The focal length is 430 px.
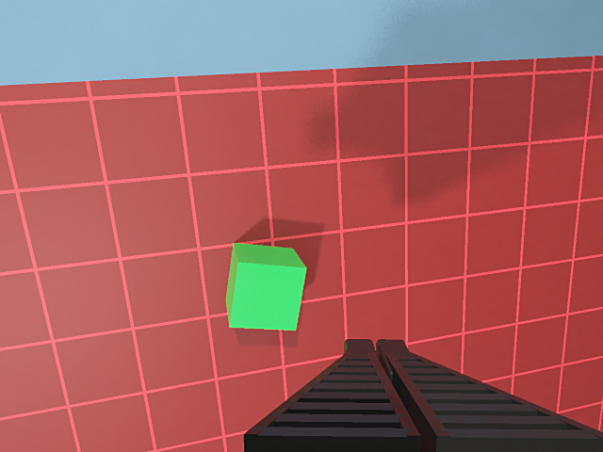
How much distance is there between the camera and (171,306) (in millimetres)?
197

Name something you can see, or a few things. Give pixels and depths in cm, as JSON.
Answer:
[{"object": "cube", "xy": [264, 287], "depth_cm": 17.5}]

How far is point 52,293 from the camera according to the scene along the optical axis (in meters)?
0.18

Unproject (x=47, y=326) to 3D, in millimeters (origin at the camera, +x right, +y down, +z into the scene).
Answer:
(-110, 43, 187)

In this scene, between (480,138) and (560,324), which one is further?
(560,324)

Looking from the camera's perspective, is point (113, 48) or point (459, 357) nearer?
point (113, 48)

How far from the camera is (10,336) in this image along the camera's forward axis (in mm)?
185

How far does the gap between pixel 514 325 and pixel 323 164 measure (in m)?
0.15

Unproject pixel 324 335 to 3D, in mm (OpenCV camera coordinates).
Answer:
(12, 55, 218)

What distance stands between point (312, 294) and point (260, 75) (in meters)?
0.10

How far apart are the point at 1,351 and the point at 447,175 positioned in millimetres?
216

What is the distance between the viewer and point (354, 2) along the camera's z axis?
0.601 ft

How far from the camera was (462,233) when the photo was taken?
8.72 inches

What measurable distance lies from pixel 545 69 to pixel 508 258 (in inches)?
3.78

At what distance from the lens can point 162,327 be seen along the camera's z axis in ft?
0.65

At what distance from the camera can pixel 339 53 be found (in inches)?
7.36

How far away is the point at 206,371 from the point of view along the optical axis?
0.685 feet
